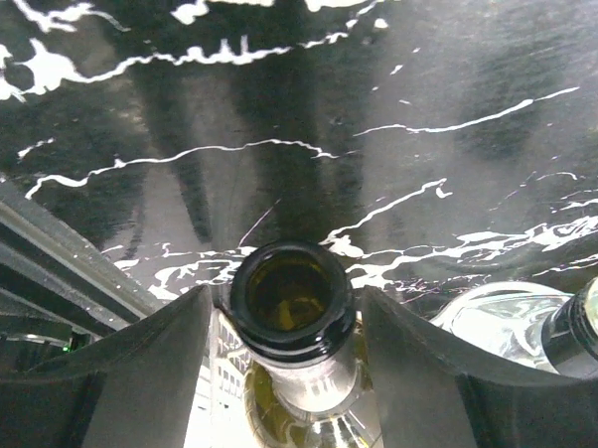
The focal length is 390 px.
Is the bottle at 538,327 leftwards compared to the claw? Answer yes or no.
no
